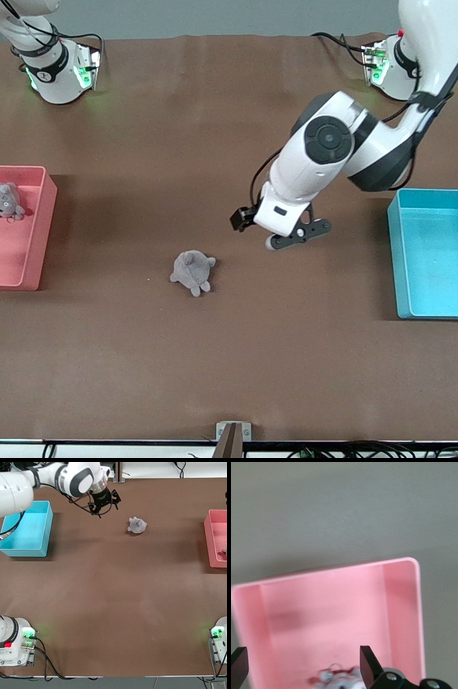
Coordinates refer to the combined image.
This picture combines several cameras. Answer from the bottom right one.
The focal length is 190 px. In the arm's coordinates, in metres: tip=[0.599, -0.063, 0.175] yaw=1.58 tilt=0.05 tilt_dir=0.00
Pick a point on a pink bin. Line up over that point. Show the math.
Pink bin: pixel (246, 624)
Spot straight below the gripper: (309, 597)
Error right in the picture ~ -0.088 m
Error up in the picture ~ -0.019 m
Picture right, in the arm's axes = (cos(yaw), sin(yaw)) = (cos(1.58), sin(1.58)) = (-0.009, 1.000)
Picture up, in the arm's axes = (-sin(yaw), cos(yaw)) = (-1.000, -0.009)
Move = error right * picture right + error up * picture up = -0.088 * (-0.009, 1.000) + (-0.019) * (-1.000, -0.009) = (0.020, -0.088) m
New position = tip + move = (0.599, -0.063) + (0.020, -0.088) = (0.619, -0.151) m
Distance to move = sqrt(0.020**2 + (-0.088)**2) = 0.090 m
Lined up before moving (within 0.02 m)? 0.090 >= 0.02, so no
